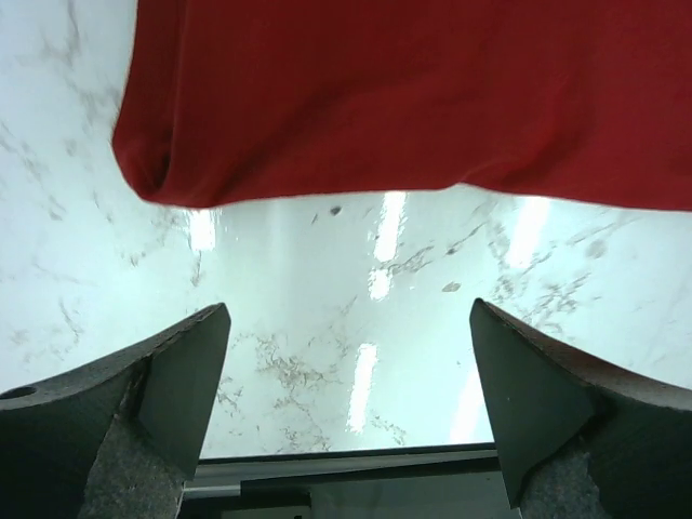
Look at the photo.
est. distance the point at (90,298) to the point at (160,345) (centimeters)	15
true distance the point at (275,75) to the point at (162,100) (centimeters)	5
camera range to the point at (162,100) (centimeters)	18
